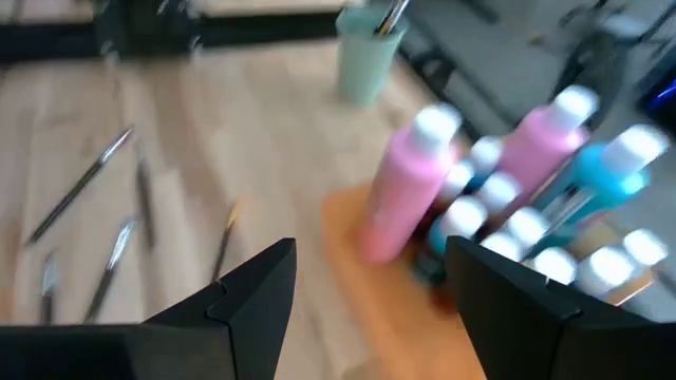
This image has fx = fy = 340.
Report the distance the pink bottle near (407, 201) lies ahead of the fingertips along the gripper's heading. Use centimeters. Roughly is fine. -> 14 cm
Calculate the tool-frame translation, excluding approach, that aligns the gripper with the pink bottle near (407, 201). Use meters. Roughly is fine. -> right: 0.03 m / down: 0.04 m
